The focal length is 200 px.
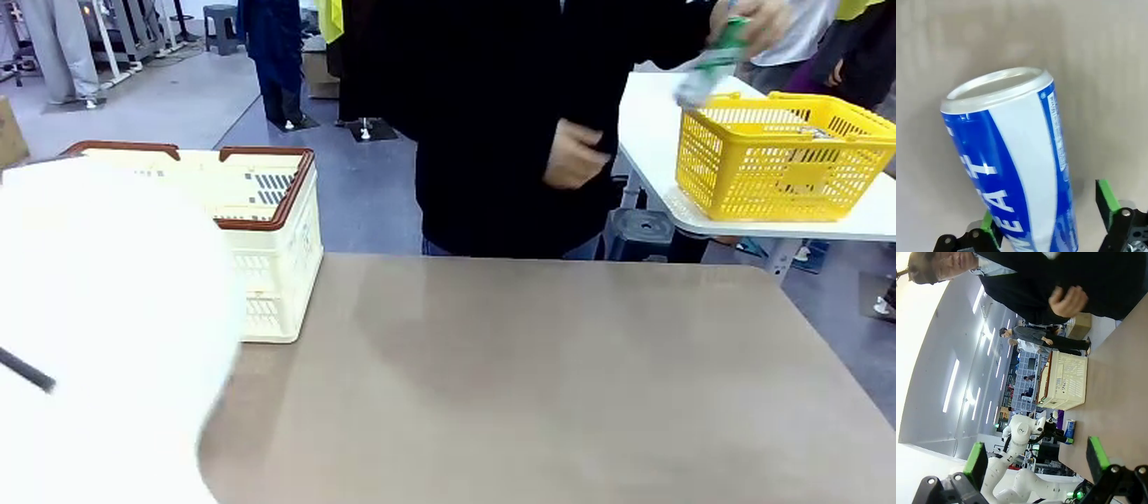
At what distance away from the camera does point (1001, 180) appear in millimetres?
84

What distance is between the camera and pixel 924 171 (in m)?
0.114

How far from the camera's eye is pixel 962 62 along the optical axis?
0.298 feet

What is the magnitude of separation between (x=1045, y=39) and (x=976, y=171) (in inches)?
2.79

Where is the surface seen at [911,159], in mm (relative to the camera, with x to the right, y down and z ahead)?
(-69, 20, 109)

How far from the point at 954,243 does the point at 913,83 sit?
0.087 m

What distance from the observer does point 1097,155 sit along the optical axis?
0.130 meters

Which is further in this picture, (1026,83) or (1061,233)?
(1061,233)

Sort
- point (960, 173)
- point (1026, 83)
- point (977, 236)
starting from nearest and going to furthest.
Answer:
1. point (1026, 83)
2. point (977, 236)
3. point (960, 173)

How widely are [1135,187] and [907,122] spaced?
0.188 m

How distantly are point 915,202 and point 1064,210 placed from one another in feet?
0.346

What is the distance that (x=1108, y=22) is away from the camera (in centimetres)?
9.1

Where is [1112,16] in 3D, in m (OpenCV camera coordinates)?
(0.049, -0.061, 0.089)

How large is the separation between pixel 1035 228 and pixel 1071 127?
62 millimetres

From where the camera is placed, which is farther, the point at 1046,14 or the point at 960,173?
the point at 960,173

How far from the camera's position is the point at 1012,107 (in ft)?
0.241

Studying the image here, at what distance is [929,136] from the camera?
105 millimetres

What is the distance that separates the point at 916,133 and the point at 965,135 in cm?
4.5

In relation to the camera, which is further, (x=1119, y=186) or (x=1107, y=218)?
(x=1119, y=186)

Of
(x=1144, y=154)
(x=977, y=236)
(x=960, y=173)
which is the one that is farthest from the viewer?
(x=1144, y=154)

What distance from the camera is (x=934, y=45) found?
85 mm

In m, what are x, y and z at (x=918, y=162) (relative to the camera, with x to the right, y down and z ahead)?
(-0.065, 0.022, 0.111)

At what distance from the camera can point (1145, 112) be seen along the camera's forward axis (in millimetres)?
121
